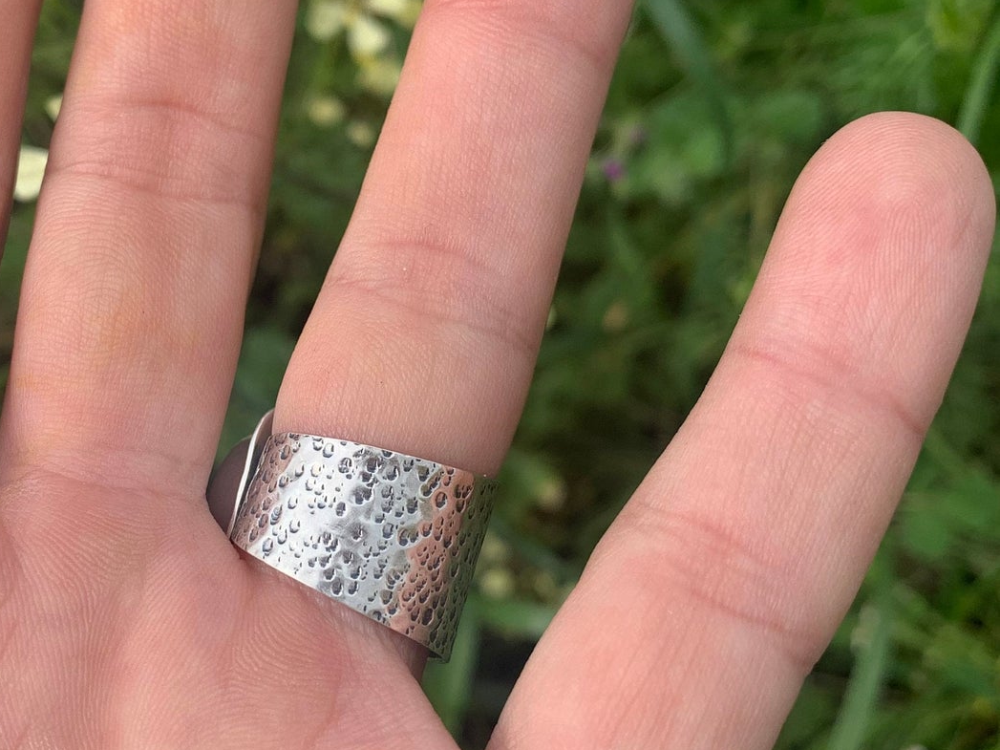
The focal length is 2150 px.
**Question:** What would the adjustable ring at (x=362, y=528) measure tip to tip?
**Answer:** ~2.2 centimetres

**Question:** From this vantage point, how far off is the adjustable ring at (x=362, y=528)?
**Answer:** ~17.7 centimetres

